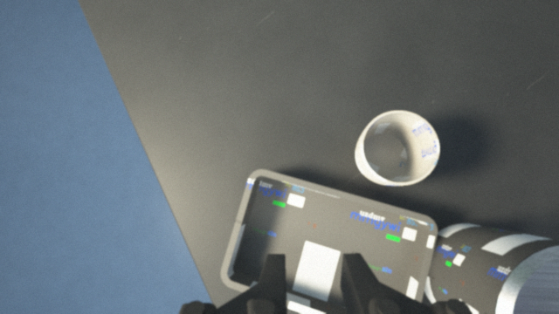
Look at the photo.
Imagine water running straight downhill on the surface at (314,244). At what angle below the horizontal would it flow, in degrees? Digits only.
0
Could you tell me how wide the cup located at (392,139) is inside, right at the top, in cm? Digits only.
4.8
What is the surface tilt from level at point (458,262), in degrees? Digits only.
90
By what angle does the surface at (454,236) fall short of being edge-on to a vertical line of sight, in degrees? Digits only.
0
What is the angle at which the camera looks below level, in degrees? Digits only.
80
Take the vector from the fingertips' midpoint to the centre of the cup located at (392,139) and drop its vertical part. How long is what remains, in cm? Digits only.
8.0
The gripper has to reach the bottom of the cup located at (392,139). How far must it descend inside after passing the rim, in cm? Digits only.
5.0
